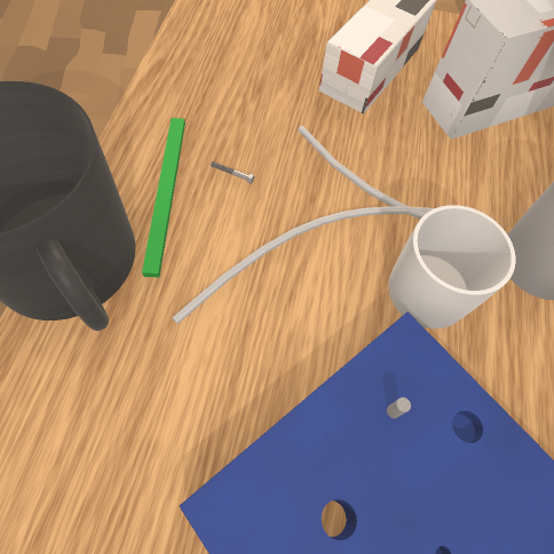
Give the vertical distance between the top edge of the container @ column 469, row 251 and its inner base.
53 millimetres
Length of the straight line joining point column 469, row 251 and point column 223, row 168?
172 millimetres
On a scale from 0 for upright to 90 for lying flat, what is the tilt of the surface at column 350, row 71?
0°
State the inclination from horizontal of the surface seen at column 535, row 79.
90°
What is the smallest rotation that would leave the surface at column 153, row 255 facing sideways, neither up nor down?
89°
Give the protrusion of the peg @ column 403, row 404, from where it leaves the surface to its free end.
18 millimetres
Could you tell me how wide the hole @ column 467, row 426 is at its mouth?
15 millimetres
